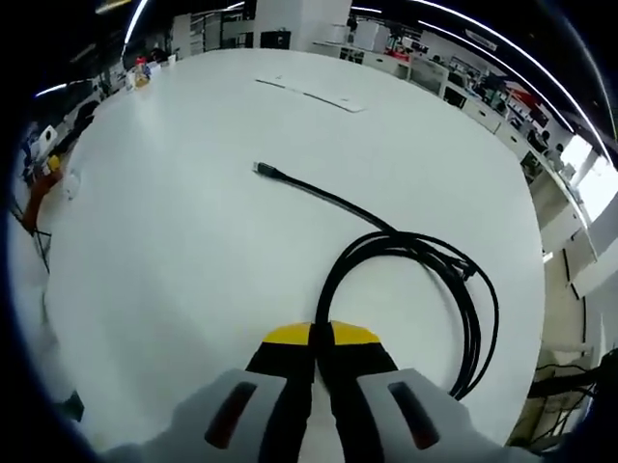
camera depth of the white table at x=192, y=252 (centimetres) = 14
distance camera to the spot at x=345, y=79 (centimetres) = 45
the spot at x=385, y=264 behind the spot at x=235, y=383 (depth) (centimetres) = 11
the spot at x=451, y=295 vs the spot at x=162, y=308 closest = spot at x=162, y=308
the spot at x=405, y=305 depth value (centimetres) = 14
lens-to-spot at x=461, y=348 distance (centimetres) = 12
